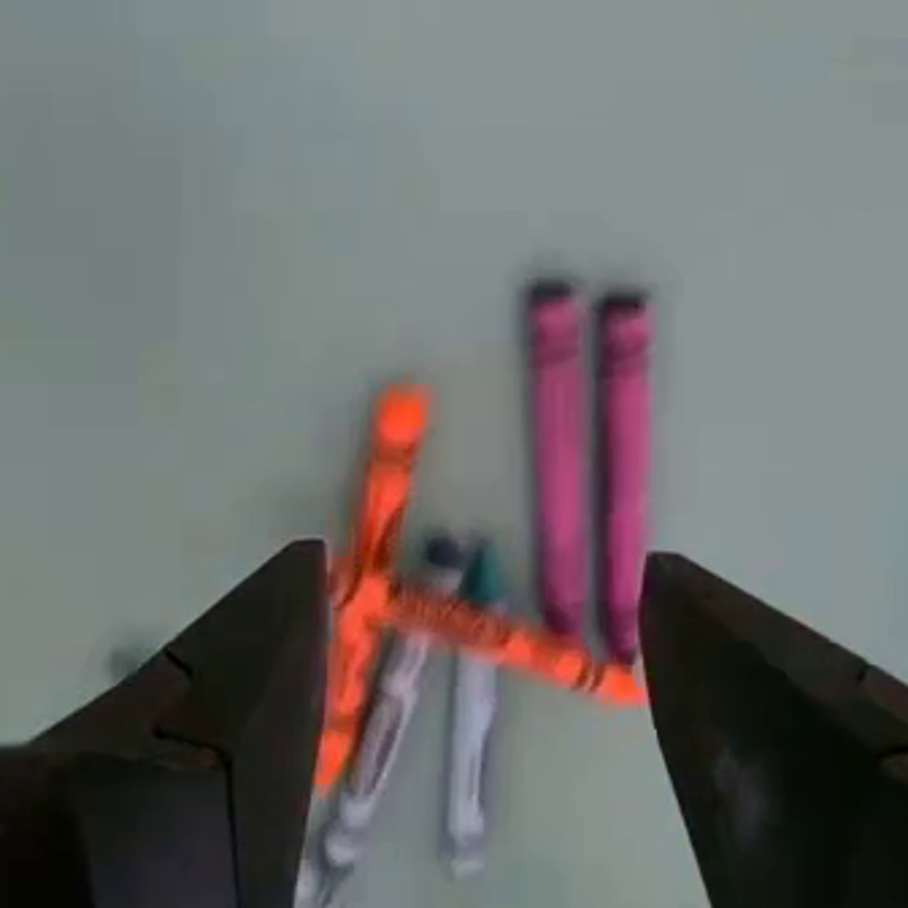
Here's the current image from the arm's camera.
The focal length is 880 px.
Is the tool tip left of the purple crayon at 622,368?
yes
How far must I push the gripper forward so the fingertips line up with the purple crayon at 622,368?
39 millimeters
